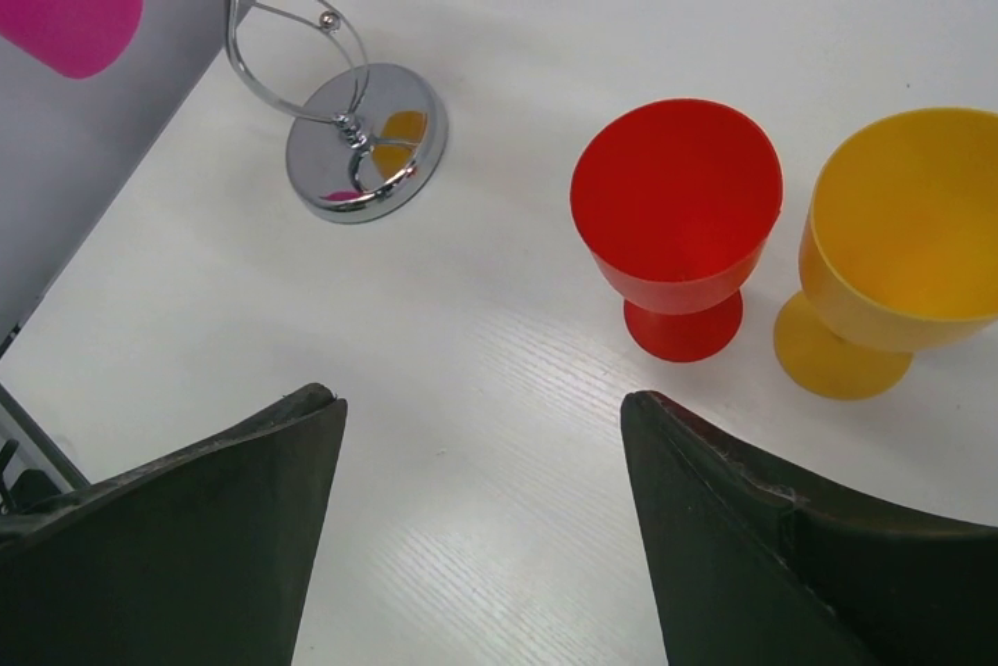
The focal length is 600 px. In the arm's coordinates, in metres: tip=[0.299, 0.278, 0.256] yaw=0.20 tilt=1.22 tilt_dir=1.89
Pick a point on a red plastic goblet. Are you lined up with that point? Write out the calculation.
Red plastic goblet: pixel (677, 179)
Going straight down, the gripper lands at: (613, 483)
Offset right in the image ≈ 0.054 m
Offset up in the image ≈ 0.123 m
Image right, in the arm's axes = (cos(yaw), sin(yaw)) = (cos(0.20), sin(0.20)) = (0.980, 0.199)
Image up, in the arm's axes = (-sin(yaw), cos(yaw)) = (-0.199, 0.980)
Move = offset right · image right + offset up · image up = 0.054 · (0.980, 0.199) + 0.123 · (-0.199, 0.980) = (0.028, 0.131) m
Target = tip + move = (0.299, 0.278) + (0.028, 0.131) = (0.327, 0.409) m
Distance to move = √(0.028² + 0.131²) = 0.134 m
Lined up (within 0.02 m)? 0.134 ≥ 0.02, so no
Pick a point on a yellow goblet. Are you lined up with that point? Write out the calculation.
Yellow goblet: pixel (941, 242)
Going straight down, the gripper lands at: (613, 483)
Offset right in the image ≈ 0.159 m
Offset up in the image ≈ 0.087 m
Image right, in the arm's axes = (cos(yaw), sin(yaw)) = (cos(0.20), sin(0.20)) = (0.980, 0.199)
Image up, in the arm's axes = (-sin(yaw), cos(yaw)) = (-0.199, 0.980)
Move = offset right · image right + offset up · image up = 0.159 · (0.980, 0.199) + 0.087 · (-0.199, 0.980) = (0.139, 0.117) m
Target = tip + move = (0.299, 0.278) + (0.139, 0.117) = (0.438, 0.395) m
Distance to move = √(0.139² + 0.117²) = 0.182 m
Lined up (within 0.02 m)? 0.182 ≥ 0.02, so no
